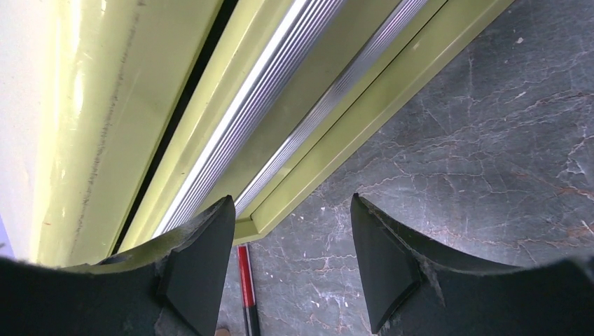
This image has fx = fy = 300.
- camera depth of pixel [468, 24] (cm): 15.6
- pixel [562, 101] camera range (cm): 14.2
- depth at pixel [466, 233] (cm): 17.4
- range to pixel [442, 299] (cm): 5.8
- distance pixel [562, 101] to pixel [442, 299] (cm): 14.2
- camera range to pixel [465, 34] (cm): 16.0
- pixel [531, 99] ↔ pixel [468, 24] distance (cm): 5.0
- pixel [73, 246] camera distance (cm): 14.4
